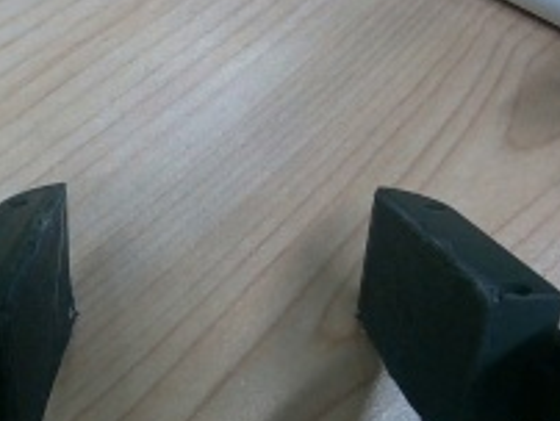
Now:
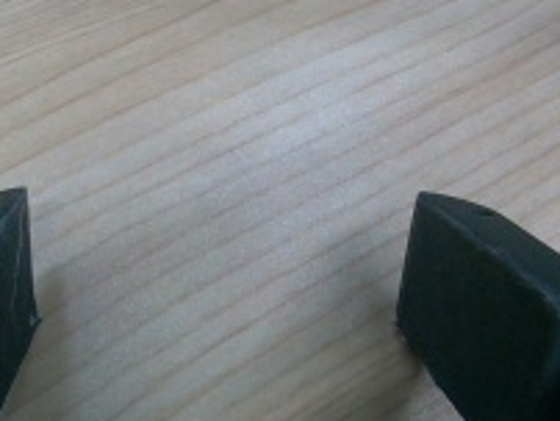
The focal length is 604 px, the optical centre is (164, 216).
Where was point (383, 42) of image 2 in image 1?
[11, 6]
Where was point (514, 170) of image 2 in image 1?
[129, 110]
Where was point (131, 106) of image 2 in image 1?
out of view
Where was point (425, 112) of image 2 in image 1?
[47, 69]
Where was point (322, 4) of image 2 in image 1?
out of view
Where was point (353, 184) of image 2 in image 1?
out of view
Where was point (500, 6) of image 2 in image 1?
out of view
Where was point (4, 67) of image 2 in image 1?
out of view
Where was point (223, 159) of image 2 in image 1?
out of view
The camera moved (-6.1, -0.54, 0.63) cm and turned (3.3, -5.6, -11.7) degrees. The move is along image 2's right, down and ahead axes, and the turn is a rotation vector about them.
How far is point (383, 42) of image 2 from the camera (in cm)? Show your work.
Match in image 1: (11, 6)
Lens distortion: small
Without the rotation = (11, 6) rotated by (-3.3, 5.6, 11.7) degrees = (115, 27)
Disparity in x = 115 - 383 = -268 px
Pixels from centre = 115 - 164 = -49 px
Depth = (focal length * move right - pixels from centre * move ahead) / disparity = (604 * (-6.1) - (-49) * 0.63) / (-268) = (-3684.4 - (-30.87)) / (-268) = -3653.53 / (-268) = 13.6 cm
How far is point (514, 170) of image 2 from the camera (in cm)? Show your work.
Match in image 1: (129, 110)
Lens distortion: small
Without the rotation = (129, 110) rotated by (-3.3, 5.6, 11.7) degrees = (206, 146)
Disparity in x = 206 - 514 = -308 px
Pixels from centre = 206 - 164 = 42 px
Depth = (focal length * move right - pixels from centre * move ahead) / disparity = (604 * (-6.1) - 42 * 0.63) / (-308) = (-3684.4 - 26.46) / (-308) = -3710.86 / (-308) = 12.0 cm
